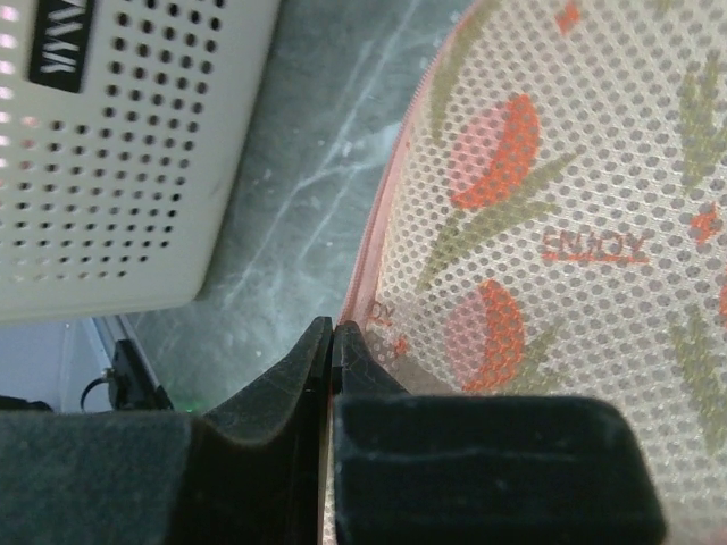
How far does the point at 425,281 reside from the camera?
0.152 meters

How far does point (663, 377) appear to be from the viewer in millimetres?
120

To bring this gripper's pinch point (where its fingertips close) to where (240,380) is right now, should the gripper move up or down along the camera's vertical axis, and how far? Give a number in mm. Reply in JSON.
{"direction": "down", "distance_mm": 49}

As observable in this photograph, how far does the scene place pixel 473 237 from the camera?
144mm

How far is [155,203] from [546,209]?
0.211 meters

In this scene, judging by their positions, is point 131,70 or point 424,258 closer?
point 424,258

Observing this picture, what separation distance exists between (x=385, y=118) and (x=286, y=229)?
8.5 centimetres

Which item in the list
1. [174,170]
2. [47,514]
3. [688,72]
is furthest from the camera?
[174,170]

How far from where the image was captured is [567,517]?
29 millimetres

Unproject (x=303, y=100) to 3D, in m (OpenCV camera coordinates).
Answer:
(-0.030, -0.088, 0.250)

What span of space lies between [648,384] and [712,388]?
13 mm

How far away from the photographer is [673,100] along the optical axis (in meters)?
0.117

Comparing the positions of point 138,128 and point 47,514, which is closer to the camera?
point 47,514

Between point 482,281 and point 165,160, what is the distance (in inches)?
7.46

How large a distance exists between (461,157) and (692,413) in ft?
0.288

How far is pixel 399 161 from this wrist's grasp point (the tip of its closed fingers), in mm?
57

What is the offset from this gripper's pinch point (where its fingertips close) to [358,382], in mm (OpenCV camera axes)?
(7, 2, -57)

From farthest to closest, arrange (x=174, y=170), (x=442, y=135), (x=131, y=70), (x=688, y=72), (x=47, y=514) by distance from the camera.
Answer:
(x=174, y=170) > (x=131, y=70) > (x=442, y=135) > (x=688, y=72) > (x=47, y=514)

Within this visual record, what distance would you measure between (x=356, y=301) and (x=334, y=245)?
7.3cm

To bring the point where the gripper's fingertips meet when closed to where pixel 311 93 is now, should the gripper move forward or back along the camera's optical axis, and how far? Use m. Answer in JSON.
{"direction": "forward", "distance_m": 0.095}

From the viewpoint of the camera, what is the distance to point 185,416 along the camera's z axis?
0.033 metres

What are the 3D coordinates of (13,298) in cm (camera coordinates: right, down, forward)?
(-18.2, 1.3, 25.0)

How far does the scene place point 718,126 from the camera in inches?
4.41

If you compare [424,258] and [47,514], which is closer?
[47,514]

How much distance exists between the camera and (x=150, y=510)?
0.096 ft

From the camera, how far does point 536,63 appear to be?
13.3cm

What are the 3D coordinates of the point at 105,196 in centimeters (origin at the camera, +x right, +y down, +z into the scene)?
(-13.1, -3.8, 24.7)
